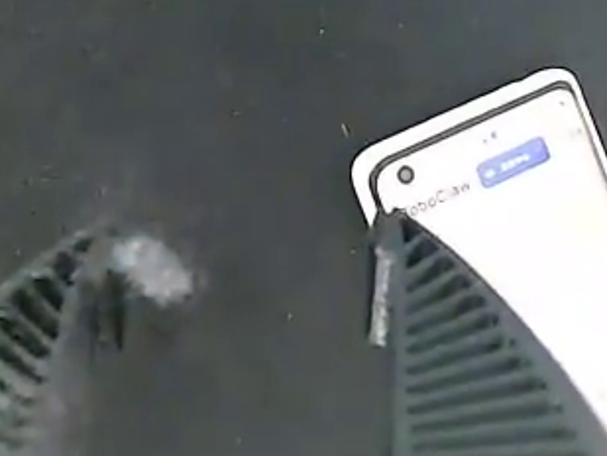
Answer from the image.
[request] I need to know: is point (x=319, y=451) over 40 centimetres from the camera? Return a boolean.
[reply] false
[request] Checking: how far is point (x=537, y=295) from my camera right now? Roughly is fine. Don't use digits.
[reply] twenty-seven centimetres
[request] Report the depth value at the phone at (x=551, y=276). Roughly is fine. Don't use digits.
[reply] twenty-seven centimetres
